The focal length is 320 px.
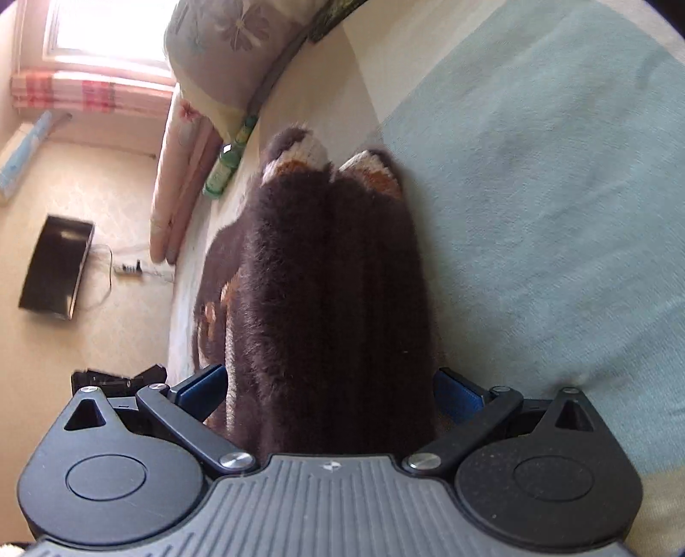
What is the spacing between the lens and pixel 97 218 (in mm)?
1855

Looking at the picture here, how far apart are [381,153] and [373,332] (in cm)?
12.9

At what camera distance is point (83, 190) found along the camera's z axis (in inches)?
72.71

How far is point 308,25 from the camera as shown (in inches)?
14.61

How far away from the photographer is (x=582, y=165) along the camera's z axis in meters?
0.086

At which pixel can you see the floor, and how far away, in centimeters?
[86,205], 182.4 centimeters

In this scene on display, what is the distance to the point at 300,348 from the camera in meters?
0.120

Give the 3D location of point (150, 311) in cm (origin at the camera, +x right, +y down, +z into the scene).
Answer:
(-119.9, 11.3, 187.7)

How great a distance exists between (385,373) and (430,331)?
0.101 ft

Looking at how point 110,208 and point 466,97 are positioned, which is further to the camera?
point 110,208

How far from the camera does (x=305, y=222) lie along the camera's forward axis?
13.1 cm

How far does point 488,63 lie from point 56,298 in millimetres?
2207

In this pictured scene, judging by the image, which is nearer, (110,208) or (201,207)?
(201,207)

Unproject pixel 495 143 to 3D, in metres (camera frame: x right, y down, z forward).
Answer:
(0.077, -0.071, 0.124)

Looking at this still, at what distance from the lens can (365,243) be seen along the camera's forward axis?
0.474ft

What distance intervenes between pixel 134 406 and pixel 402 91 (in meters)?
0.234

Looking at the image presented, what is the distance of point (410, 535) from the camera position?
0.126ft

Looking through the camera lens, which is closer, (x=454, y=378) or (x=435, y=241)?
(x=454, y=378)
